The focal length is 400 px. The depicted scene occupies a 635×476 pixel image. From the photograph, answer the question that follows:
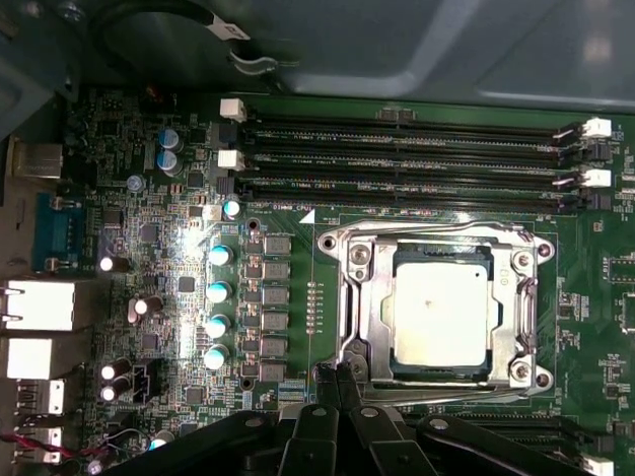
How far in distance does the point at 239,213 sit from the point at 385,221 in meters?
0.063

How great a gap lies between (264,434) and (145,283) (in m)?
0.096

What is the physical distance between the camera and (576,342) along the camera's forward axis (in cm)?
17.7

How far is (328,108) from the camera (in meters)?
0.177

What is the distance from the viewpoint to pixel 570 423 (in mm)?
168

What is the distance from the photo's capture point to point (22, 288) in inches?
5.40

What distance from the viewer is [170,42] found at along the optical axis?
0.459 ft

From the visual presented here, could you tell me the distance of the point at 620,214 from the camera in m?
0.182

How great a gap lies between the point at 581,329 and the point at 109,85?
0.767ft

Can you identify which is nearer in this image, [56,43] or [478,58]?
[56,43]

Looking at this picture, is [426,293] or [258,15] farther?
[426,293]

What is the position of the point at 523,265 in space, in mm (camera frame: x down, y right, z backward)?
(12, 88, -172)

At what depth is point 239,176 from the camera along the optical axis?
0.168 metres

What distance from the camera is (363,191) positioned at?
0.574 feet

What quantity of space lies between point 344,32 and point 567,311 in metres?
0.150

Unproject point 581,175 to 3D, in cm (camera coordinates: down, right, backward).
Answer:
(-2.6, 10.9, -16.7)

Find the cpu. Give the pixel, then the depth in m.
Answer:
(439,314), 0.167 m
